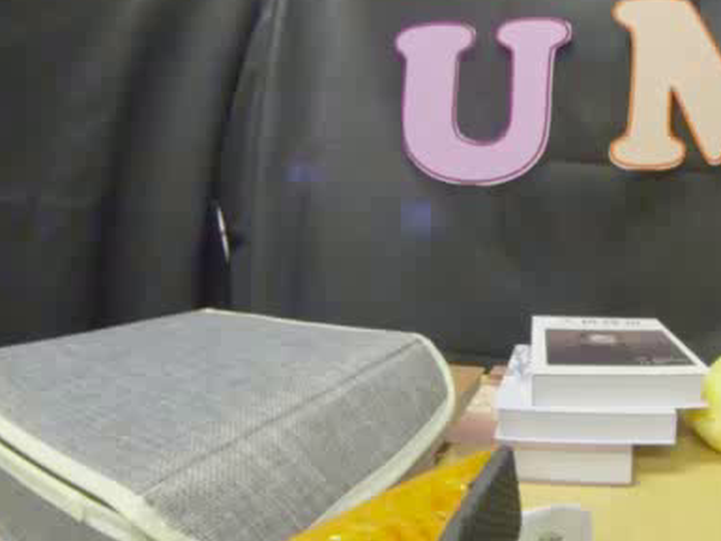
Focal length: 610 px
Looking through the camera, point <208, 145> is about 117.9 cm away.
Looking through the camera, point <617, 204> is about 91.6 cm away.
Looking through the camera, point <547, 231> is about 97.5 cm away.
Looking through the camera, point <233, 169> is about 121.8 cm away.
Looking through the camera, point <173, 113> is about 113.8 cm away.
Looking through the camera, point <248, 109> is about 119.6 cm away.
